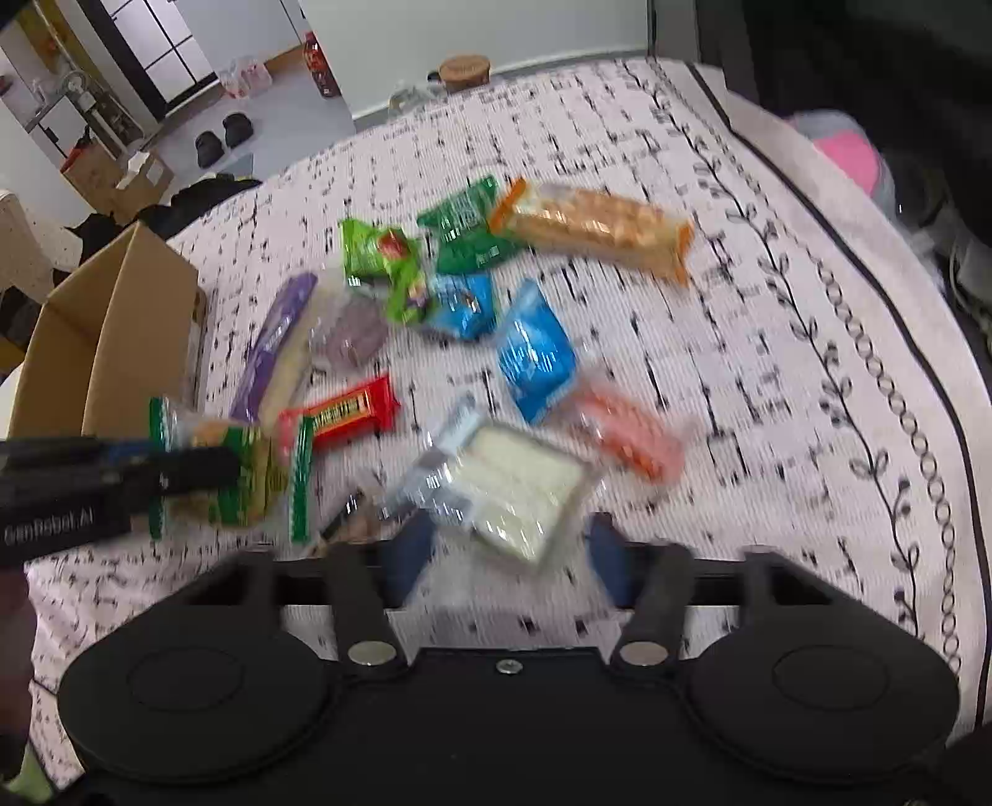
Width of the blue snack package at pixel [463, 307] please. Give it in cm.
3.3 centimetres wide.
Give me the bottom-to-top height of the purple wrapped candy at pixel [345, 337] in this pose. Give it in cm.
I'd say 2.0 centimetres.
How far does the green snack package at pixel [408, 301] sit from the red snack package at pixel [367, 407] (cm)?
Around 5.7 centimetres.
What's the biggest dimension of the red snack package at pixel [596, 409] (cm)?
6.0 centimetres end to end.
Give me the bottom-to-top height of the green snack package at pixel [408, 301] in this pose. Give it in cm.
It stands 2.0 centimetres high.
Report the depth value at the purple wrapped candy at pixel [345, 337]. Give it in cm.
23.1 centimetres, roughly.
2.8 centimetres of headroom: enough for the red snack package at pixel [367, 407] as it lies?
yes
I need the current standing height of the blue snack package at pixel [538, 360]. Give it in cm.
Its top is 2.1 centimetres up.
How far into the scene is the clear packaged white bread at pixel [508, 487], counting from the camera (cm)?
Maybe 18.2 centimetres.
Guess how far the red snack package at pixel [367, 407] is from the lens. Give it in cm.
I'd estimate 22.2 centimetres.
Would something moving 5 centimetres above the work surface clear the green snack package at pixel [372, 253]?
yes
